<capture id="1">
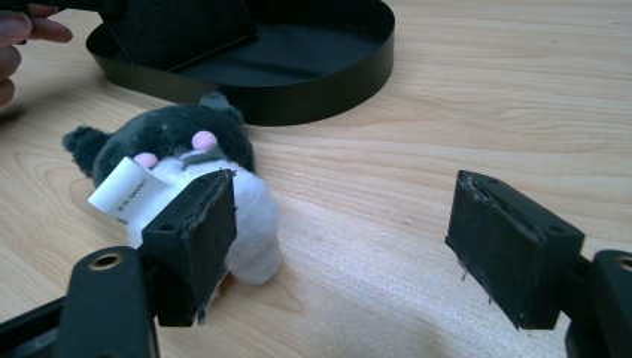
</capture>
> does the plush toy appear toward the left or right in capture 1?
left
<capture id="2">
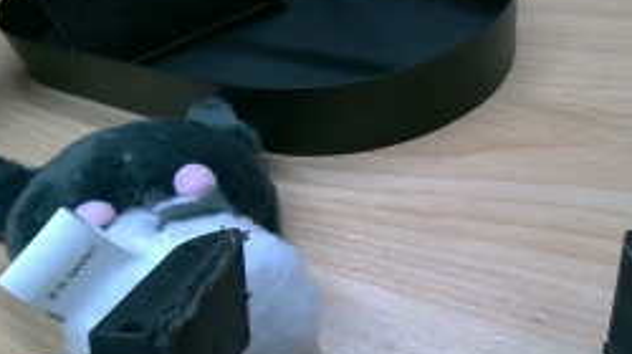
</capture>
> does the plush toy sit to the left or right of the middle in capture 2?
left
